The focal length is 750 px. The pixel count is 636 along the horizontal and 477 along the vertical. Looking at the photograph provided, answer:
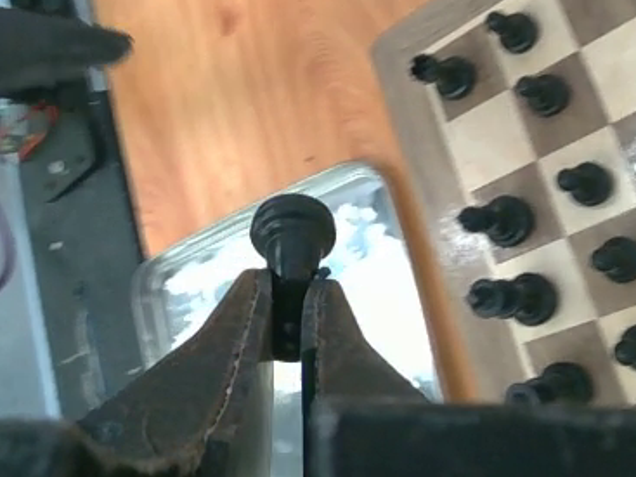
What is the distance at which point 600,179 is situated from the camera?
0.846 ft

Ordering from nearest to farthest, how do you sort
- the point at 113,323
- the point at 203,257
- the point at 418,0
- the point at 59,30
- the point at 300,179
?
the point at 59,30
the point at 418,0
the point at 300,179
the point at 203,257
the point at 113,323

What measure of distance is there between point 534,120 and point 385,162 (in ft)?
0.298

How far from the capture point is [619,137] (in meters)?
0.257

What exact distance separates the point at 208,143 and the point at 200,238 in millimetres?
58

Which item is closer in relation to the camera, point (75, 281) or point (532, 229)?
point (532, 229)

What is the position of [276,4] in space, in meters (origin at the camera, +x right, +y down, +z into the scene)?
(-0.023, -0.129, 0.404)

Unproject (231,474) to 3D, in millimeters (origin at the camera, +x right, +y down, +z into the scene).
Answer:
(-7, 20, 65)

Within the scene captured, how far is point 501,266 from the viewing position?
28.5cm

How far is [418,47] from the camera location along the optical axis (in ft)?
1.024

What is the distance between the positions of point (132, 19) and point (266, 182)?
0.173 meters

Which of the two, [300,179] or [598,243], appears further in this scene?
[300,179]

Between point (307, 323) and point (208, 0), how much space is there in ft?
1.204

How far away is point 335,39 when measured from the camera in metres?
0.375

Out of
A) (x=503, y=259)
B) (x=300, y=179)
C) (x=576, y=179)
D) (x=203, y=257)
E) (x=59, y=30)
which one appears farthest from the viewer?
(x=203, y=257)

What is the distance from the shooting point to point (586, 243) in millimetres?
264

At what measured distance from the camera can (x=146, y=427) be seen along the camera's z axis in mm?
75

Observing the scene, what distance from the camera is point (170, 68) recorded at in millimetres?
462

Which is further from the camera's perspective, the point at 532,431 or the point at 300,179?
the point at 300,179

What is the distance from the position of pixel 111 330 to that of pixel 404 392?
1.403 feet

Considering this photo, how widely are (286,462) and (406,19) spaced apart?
29.7cm

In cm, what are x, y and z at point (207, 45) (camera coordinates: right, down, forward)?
(-6.6, -11.5, 43.9)

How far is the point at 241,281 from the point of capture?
0.464 ft
